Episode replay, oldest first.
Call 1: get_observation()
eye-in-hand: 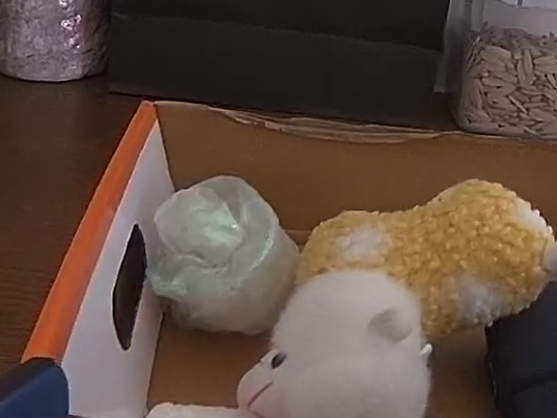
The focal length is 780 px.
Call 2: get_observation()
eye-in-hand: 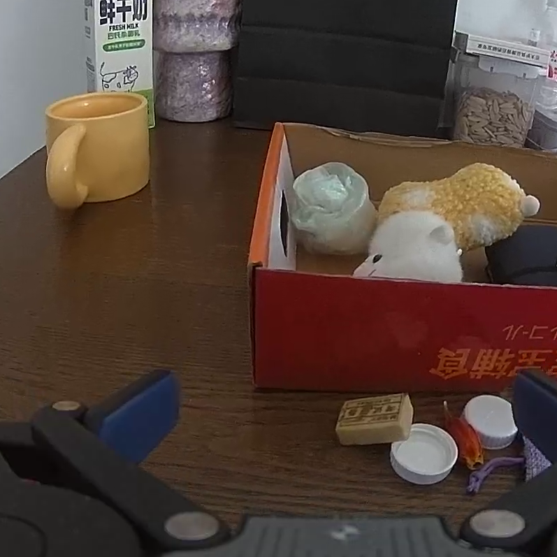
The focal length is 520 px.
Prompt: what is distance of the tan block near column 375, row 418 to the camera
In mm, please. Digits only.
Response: 220

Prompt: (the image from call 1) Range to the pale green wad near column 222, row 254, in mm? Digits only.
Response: 293

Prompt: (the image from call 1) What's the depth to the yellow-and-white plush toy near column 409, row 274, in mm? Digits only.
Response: 280

